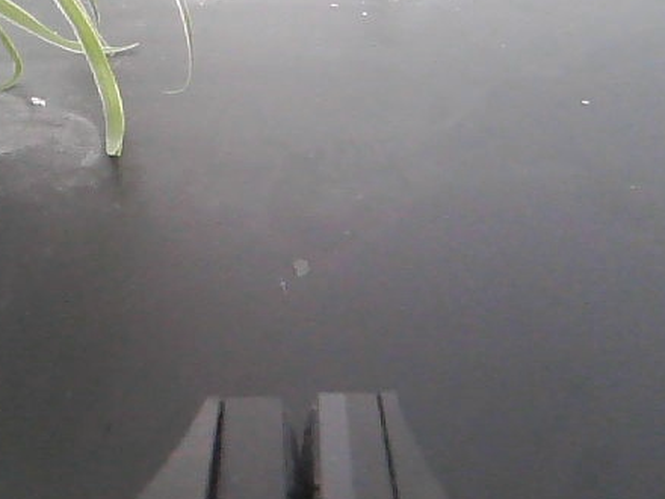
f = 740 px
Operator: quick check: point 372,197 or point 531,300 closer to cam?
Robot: From the camera's viewpoint, the closer of point 372,197 and point 531,300 is point 531,300.
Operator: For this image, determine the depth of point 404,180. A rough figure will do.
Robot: The camera depth at point 404,180 is 450 mm.
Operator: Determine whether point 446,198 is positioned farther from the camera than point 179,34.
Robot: No
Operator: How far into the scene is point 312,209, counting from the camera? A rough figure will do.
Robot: Point 312,209 has a depth from the camera of 425 mm.
